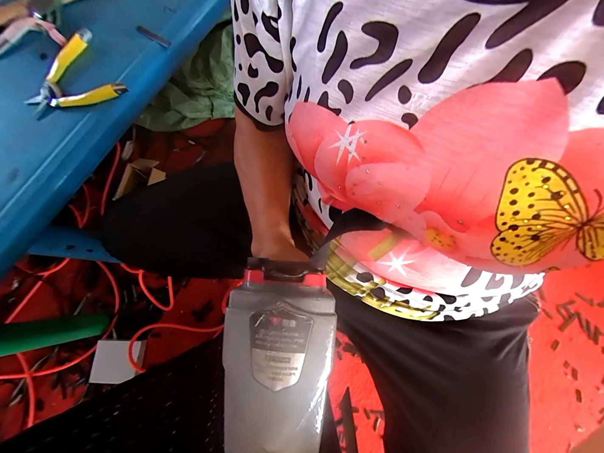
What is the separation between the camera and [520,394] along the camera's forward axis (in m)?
0.306

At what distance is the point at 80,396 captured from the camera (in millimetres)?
724

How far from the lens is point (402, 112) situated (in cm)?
16.3

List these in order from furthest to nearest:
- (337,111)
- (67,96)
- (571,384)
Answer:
(571,384), (67,96), (337,111)

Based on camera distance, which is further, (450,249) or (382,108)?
(450,249)

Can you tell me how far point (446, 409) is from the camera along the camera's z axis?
294 mm

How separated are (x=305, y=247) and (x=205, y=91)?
72.5 cm

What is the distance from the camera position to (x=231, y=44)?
0.818 meters

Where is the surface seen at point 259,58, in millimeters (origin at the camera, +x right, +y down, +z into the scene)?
(-39, -152, 238)

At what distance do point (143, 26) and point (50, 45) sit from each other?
157mm

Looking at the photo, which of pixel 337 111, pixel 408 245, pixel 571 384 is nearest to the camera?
pixel 337 111

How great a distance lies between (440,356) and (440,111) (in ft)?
0.941

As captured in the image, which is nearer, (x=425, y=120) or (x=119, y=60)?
(x=425, y=120)

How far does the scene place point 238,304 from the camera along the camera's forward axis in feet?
0.463

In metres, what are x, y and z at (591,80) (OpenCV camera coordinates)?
(0.122, -0.061, 0.110)

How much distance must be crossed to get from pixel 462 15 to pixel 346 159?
0.333 ft

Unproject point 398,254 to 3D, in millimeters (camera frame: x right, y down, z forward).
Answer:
(91, 26, 248)

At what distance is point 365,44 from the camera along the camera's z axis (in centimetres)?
16.5

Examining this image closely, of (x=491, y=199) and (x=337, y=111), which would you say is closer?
(x=491, y=199)

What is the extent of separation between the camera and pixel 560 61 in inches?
4.49

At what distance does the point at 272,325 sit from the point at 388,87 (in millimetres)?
156

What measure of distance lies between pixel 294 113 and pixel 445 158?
5.08 inches

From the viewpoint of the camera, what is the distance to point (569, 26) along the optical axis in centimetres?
10.7
